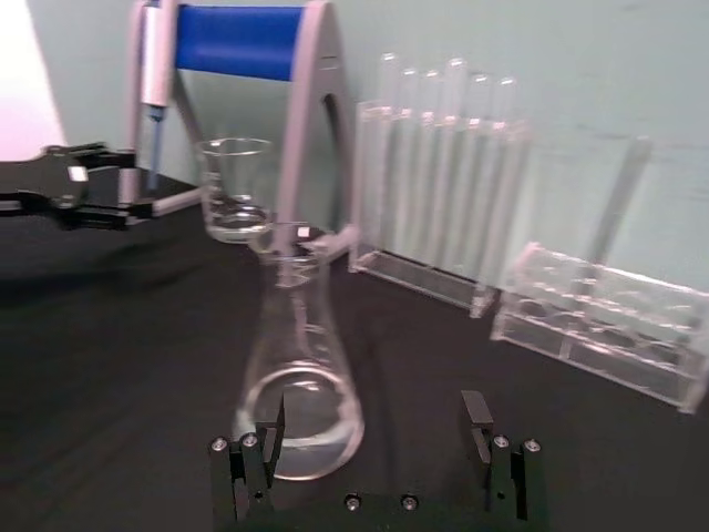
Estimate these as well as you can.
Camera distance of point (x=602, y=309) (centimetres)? 41.7 cm
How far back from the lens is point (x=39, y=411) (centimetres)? 30.8 cm
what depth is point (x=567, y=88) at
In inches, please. 14.9 in
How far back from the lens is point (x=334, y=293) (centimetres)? 46.8 cm
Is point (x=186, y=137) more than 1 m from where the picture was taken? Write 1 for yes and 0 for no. 0
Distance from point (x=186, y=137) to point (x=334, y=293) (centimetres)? 43.5 cm
